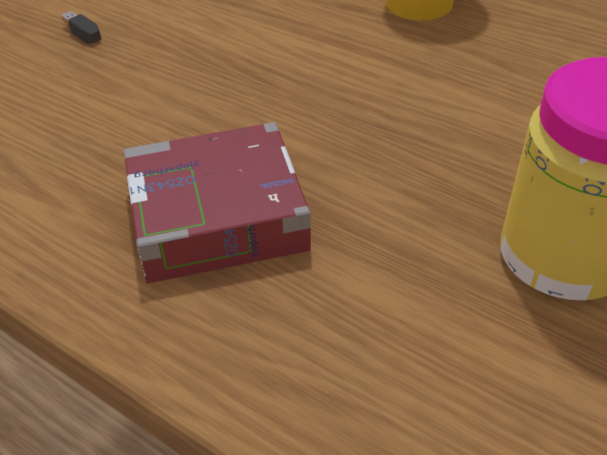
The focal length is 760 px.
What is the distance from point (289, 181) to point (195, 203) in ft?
0.156

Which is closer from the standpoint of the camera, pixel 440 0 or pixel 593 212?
pixel 593 212

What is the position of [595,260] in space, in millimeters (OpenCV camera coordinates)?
(124, 14, 328)

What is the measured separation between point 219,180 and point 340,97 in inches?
4.95

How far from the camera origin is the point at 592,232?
1.038 feet

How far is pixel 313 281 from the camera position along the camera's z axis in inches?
14.37

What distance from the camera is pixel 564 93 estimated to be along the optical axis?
0.996ft

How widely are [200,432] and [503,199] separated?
200mm

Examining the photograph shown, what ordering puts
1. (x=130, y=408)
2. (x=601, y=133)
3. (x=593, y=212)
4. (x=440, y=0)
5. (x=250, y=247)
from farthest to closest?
(x=440, y=0), (x=250, y=247), (x=130, y=408), (x=593, y=212), (x=601, y=133)

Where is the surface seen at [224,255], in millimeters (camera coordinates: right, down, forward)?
(-38, 14, 364)

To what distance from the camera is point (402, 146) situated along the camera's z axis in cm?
43.3

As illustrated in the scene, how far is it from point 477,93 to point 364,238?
141mm

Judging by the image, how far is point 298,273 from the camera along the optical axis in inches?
14.50

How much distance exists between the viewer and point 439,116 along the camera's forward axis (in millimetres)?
451

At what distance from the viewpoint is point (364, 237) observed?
1.261 feet

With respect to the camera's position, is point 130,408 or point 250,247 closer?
point 130,408

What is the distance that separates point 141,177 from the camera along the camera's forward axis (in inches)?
14.83
